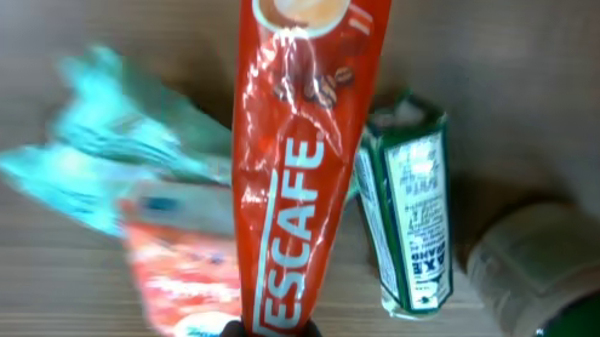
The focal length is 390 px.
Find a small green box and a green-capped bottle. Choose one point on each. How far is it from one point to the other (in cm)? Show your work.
Small green box: pixel (413, 209), depth ≈ 15.9 cm
Green-capped bottle: pixel (569, 306), depth ≈ 15.0 cm
Offset in the image plane ≈ 6.8 cm
Depth offset = 15.9 − 15.0 = 0.9 cm
Total distance = √(offset in the image plane² + depth offset²) = √(6.8² + 0.9²) = 6.9 cm
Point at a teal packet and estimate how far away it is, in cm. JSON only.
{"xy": [119, 136], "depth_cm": 12.9}
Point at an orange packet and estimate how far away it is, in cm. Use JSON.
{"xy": [175, 280], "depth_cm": 14.4}
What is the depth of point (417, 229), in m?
0.16
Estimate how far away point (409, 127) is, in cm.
14.9
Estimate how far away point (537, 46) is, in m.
0.16
